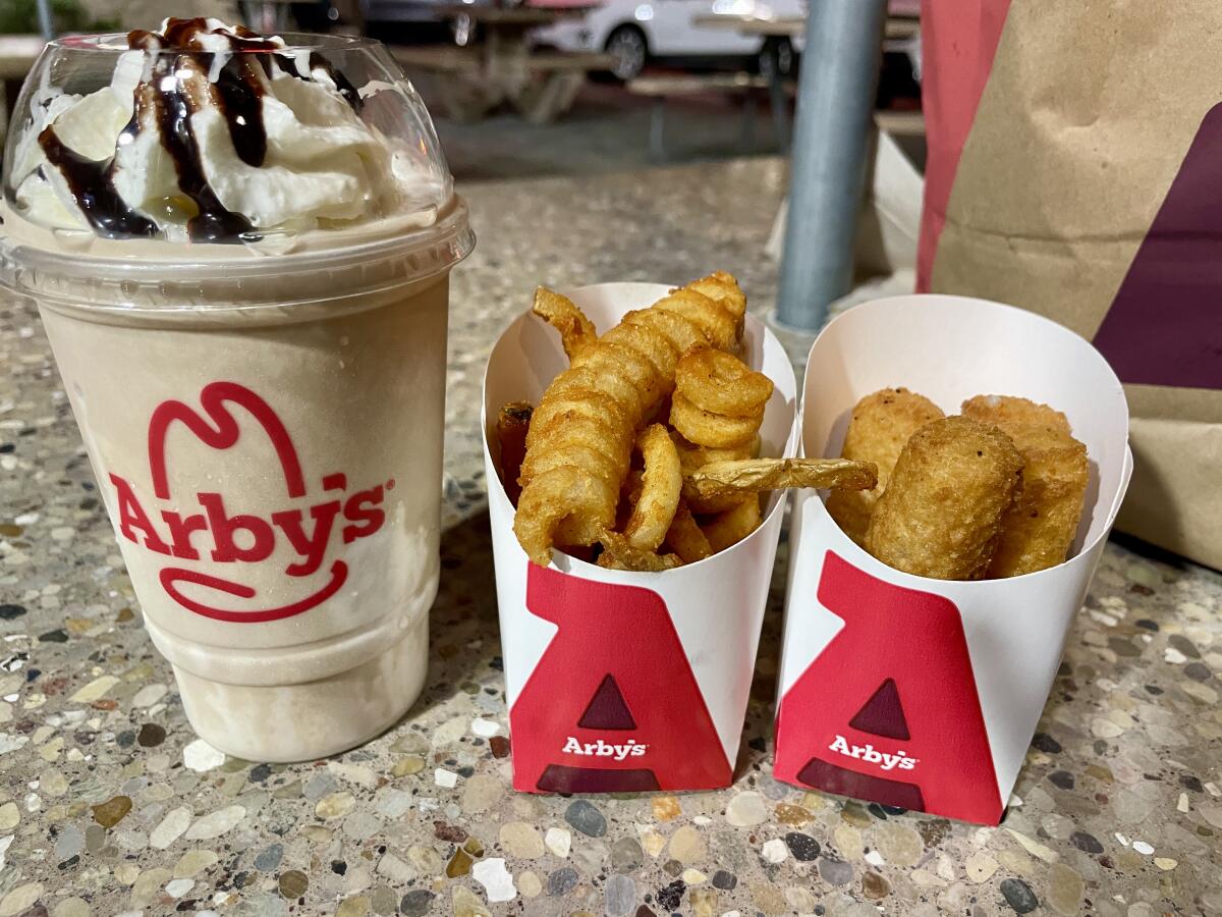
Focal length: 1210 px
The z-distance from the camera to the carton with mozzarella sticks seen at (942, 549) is 27.9 centimetres.
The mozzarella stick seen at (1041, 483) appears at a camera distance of 29.8 centimetres.
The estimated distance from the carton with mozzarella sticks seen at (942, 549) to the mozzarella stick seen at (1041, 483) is 3.8 centimetres.
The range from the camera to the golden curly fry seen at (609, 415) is 27.5 centimetres.
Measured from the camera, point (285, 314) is 25.2 centimetres away.
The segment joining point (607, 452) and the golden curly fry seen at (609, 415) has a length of 1.2 centimetres.
